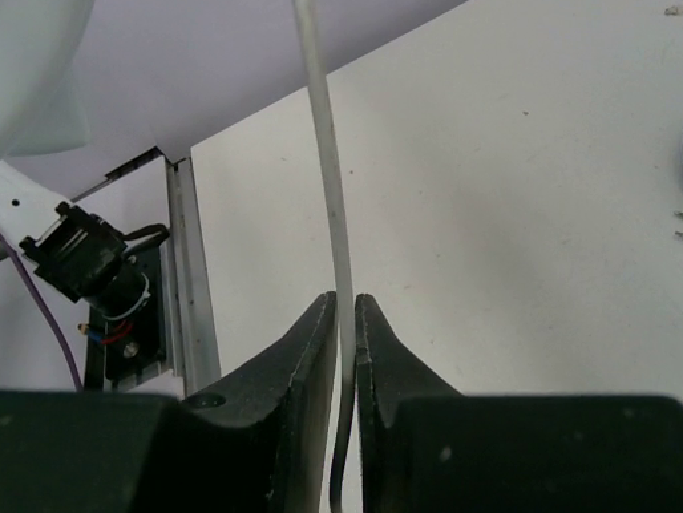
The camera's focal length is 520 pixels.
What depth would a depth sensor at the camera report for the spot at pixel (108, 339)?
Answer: 60.1 cm
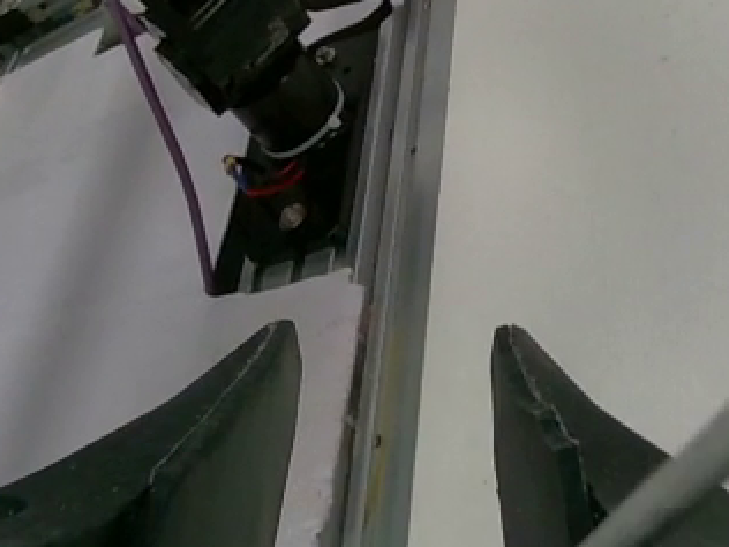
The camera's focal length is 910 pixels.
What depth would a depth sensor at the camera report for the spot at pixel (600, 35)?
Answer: 50.3 cm
